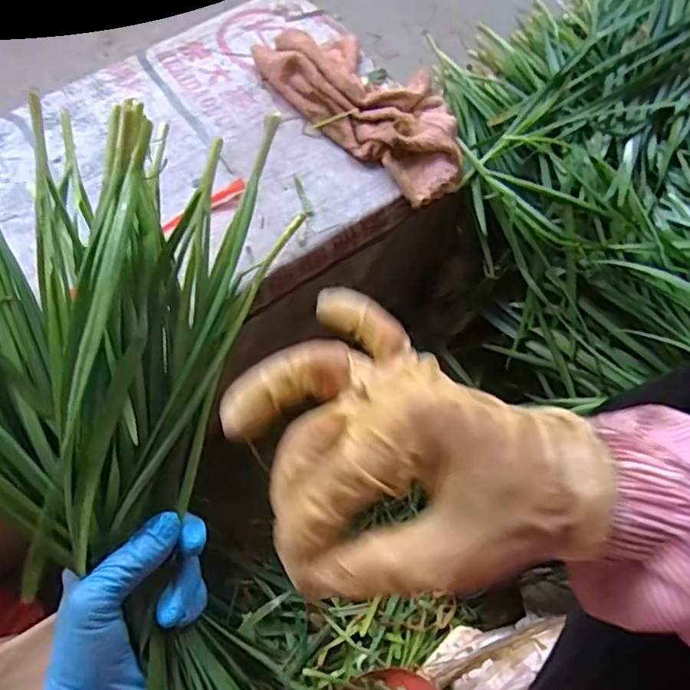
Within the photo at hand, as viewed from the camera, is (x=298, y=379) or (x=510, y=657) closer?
(x=298, y=379)

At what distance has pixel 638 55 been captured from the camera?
0.57m

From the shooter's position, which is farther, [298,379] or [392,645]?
[392,645]

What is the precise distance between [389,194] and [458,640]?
0.46 metres

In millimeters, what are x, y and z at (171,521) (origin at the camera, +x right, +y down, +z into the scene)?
(-92, 94, 306)

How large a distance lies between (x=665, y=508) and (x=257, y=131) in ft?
1.68

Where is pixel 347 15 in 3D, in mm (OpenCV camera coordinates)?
(5, -578, 1007)

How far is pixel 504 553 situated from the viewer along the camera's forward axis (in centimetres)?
19.8

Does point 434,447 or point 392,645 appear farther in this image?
point 392,645

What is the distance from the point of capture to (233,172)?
1.854 ft

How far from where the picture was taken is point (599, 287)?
0.53 m

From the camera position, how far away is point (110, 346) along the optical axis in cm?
29.0

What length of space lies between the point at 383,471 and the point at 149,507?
165 millimetres

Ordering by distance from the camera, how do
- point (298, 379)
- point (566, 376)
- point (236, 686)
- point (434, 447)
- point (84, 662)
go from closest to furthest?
point (434, 447) < point (298, 379) < point (84, 662) < point (236, 686) < point (566, 376)

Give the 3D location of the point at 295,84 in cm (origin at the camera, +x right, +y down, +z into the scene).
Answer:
(-5.1, -26.6, 58.7)

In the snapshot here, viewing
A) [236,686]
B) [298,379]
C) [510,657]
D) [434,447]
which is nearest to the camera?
[434,447]

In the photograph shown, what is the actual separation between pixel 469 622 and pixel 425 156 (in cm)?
49.2

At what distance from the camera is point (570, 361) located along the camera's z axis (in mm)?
559

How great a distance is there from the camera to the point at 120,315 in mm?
297

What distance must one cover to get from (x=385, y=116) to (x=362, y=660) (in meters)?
0.55

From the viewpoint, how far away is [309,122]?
0.59m

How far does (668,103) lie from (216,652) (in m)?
0.61

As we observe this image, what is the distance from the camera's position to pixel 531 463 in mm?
202
